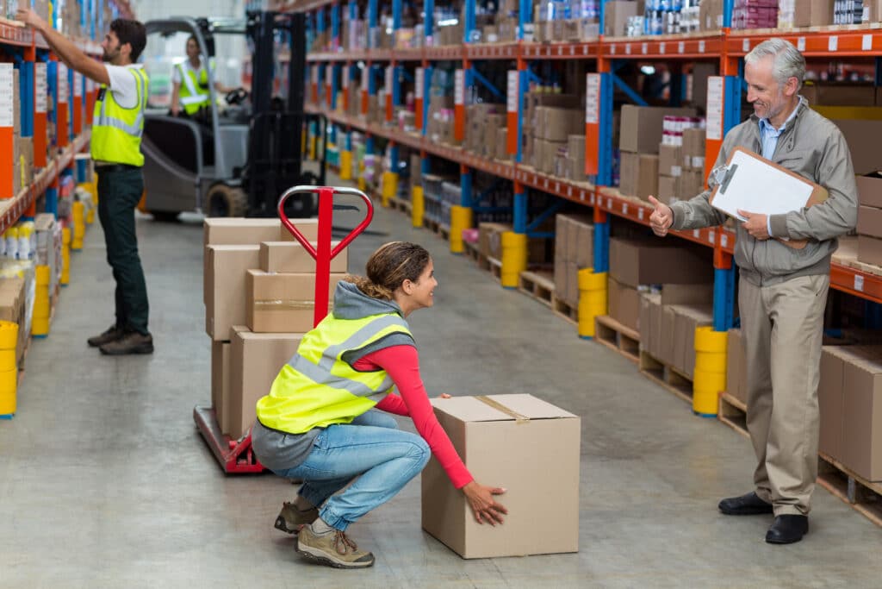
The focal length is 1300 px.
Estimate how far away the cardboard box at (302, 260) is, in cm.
562.9
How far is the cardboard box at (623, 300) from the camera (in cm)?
846.1
